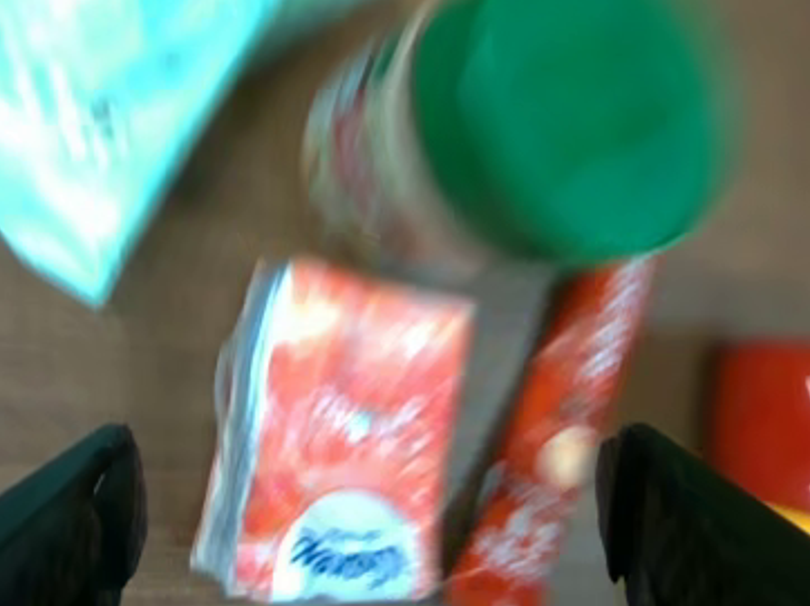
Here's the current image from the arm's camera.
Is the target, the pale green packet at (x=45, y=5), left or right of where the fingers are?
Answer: Looks like left.
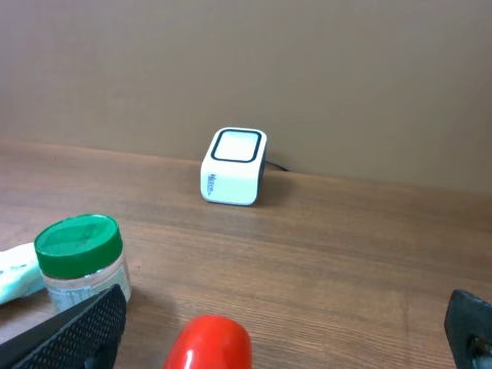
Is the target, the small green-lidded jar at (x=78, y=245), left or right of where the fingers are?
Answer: Looks like left.
